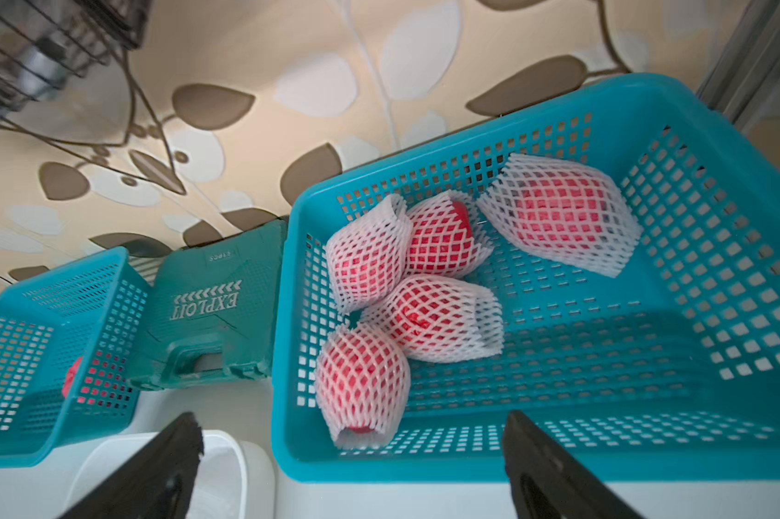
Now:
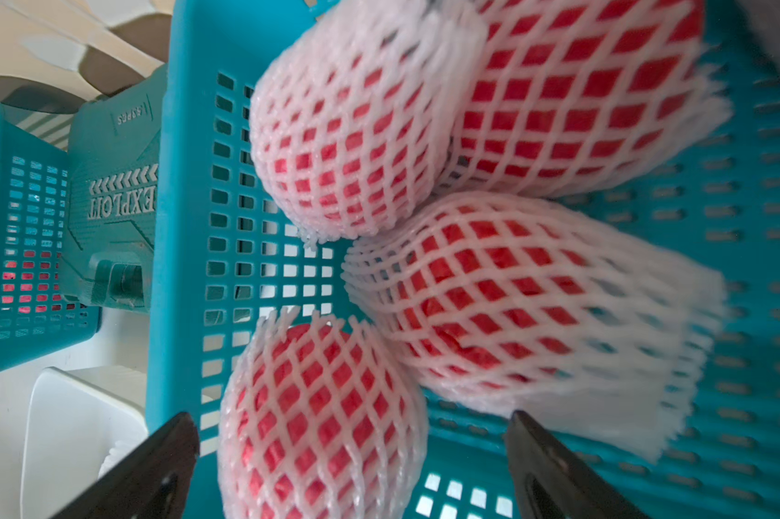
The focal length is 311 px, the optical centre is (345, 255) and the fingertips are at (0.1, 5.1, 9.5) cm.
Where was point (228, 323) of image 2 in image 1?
[306, 345]
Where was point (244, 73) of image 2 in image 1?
[317, 234]
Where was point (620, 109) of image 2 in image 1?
[454, 245]
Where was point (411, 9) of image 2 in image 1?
[388, 219]
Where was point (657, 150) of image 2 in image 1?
[470, 259]
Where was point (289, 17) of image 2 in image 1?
[335, 215]
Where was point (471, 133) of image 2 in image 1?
[413, 255]
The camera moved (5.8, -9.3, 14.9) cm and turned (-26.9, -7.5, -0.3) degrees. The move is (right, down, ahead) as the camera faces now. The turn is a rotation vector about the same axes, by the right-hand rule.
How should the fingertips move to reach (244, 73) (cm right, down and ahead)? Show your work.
In image 1: (317, 234)
Lens distortion: small
Without the rotation = (317, 234) rotated by (26.9, 7.5, 0.3) degrees = (358, 70)
Disparity in x = 358 − 244 = 114 px
Pixels from centre = 358 − 345 = 13 px
Depth = (focal length × move right − pixels from centre × move ahead) ÷ disparity = (311 × 5.8 − 13 × 14.9) ÷ 114 = (1803.8 − 193.7) ÷ 114 = 1610.1 ÷ 114 = 14.1 cm
Right of the camera ≈ -4.6 cm
Down from the camera ≈ -7.7 cm
Offset = (right, down, depth) − fingertips = (-4.6, -7.7, 14.1) − (0.1, 5.1, 9.5) = (-4.7, -12.8, 4.6) cm
If I closed now, would that point be between the fingertips? no
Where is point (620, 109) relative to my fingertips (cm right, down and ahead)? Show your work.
In image 1: (454, 245)
Lens distortion: small
Without the rotation = (454, 245) rotated by (26.9, 7.5, 0.3) degrees = (523, 79)
Disparity in x = 523 − 620 = -97 px
Pixels from centre = 523 − 345 = 178 px
Depth = (focal length × move right − pixels from centre × move ahead) ÷ disparity = (311 × 5.8 − 178 × 14.9) ÷ (-97) = (1803.8 − 2652.2) ÷ (-97) = -848.4 ÷ (-97) = 8.7 cm
Right of the camera ≈ 7.7 cm
Down from the camera ≈ -3.9 cm
Offset = (right, down, depth) − fingertips = (7.7, -3.9, 8.7) − (0.1, 5.1, 9.5) = (7.6, -9.0, -0.8) cm
If I closed now, would that point be between the fingertips? no
